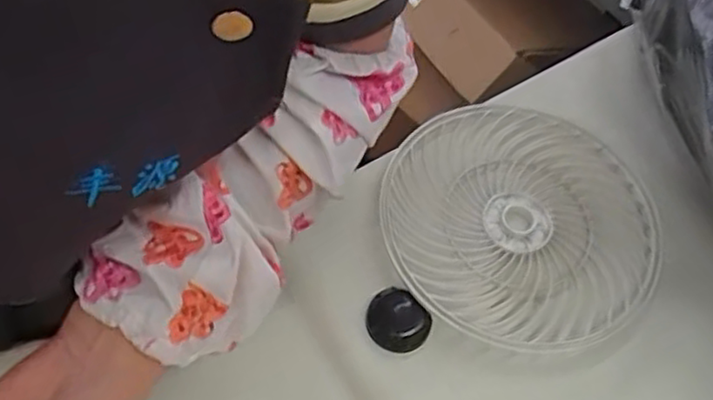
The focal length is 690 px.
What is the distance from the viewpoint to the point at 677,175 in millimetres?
498

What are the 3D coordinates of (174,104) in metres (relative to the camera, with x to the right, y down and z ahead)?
(-0.057, -0.030, 0.219)

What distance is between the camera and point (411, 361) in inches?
16.76

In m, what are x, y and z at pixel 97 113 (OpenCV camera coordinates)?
(-0.078, -0.026, 0.209)

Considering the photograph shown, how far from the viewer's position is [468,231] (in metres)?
0.459

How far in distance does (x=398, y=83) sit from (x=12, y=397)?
0.757ft

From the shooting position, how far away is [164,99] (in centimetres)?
21.6

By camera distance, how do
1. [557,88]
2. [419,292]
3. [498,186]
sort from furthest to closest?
[557,88], [498,186], [419,292]

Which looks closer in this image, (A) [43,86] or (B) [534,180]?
(A) [43,86]

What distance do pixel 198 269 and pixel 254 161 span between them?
53 mm

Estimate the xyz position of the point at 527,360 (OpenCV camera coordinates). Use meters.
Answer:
(0.104, 0.098, 0.422)

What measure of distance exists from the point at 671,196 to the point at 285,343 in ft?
0.972

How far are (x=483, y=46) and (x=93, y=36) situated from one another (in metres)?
0.650

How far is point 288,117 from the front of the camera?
0.306 m

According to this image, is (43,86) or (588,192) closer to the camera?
(43,86)

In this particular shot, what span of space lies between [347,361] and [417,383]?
0.147ft

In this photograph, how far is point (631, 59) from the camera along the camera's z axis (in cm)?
53.4

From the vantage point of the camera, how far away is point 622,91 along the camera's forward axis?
540 mm

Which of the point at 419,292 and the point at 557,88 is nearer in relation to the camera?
the point at 419,292

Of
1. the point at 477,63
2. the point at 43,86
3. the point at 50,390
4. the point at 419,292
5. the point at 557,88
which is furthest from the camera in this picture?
the point at 477,63

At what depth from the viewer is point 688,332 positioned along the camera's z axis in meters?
0.458

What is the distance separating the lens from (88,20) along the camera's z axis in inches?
7.47

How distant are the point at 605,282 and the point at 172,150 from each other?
0.314m
